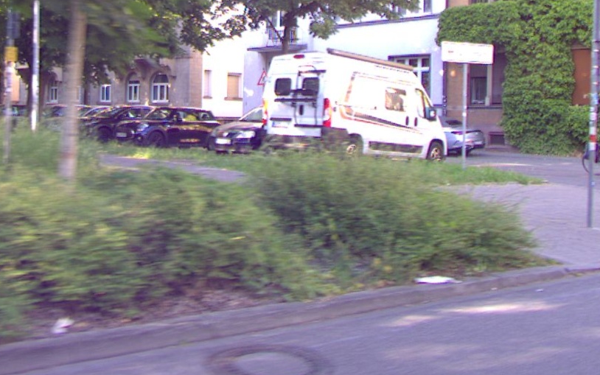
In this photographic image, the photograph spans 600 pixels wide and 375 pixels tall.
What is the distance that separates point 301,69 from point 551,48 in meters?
14.8

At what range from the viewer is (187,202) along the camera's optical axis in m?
5.32

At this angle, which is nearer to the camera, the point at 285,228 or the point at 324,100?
the point at 285,228

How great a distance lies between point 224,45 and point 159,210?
41416 millimetres

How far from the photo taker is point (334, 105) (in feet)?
53.8

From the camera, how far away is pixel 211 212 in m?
5.44

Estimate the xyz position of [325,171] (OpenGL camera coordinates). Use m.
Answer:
(0.22, 0.16, -7.05)

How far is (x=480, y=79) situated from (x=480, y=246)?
25.0 metres

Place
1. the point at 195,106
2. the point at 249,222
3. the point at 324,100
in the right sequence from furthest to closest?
the point at 195,106 > the point at 324,100 > the point at 249,222

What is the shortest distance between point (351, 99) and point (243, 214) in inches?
454

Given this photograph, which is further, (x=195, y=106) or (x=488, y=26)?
(x=195, y=106)

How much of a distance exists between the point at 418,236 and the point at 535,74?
23.4 metres

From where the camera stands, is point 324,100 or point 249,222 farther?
point 324,100

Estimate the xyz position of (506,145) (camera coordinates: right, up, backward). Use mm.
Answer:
(7830, 1632, -29823)

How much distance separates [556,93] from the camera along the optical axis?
28.2 m

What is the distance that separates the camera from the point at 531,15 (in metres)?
28.3

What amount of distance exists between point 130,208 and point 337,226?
2519 mm

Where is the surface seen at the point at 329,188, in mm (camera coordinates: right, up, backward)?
(264, -7, -7338)

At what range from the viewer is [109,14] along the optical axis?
206 inches

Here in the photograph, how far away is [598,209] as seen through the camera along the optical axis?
1179cm

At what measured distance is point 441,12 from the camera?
3019 centimetres

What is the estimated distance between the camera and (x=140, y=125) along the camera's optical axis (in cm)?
2163

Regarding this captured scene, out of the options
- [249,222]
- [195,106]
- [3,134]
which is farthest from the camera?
[195,106]
